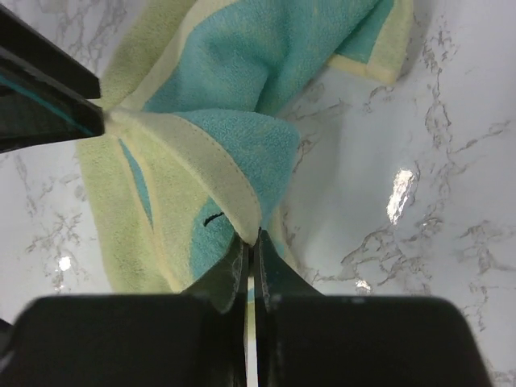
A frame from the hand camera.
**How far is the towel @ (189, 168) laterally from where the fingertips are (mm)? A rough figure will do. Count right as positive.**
-25

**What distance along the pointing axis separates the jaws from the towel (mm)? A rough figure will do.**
8

